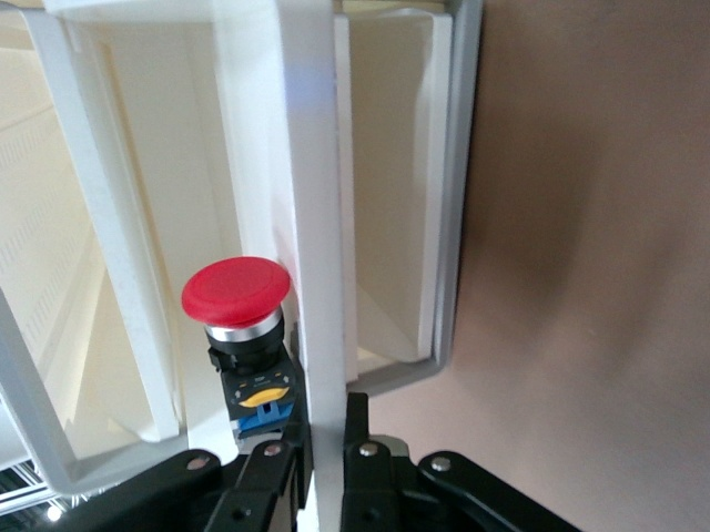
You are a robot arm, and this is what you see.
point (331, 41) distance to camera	10.1 cm.
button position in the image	(235, 297)
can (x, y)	No can visible.
